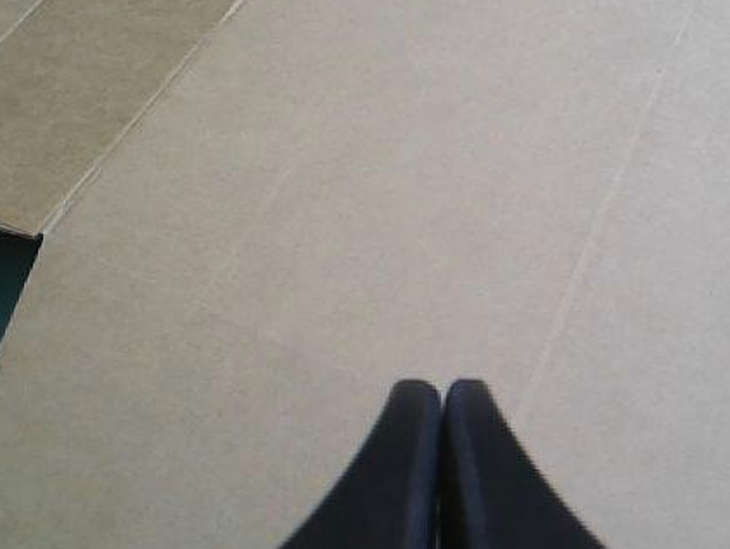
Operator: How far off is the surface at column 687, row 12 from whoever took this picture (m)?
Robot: 0.373
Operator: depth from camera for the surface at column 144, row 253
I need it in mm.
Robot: 319
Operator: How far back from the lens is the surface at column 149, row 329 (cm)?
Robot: 30.5
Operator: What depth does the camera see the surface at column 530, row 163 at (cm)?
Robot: 33.5
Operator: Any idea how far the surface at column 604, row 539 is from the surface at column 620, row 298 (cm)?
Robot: 8.4
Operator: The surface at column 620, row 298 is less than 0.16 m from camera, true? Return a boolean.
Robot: false
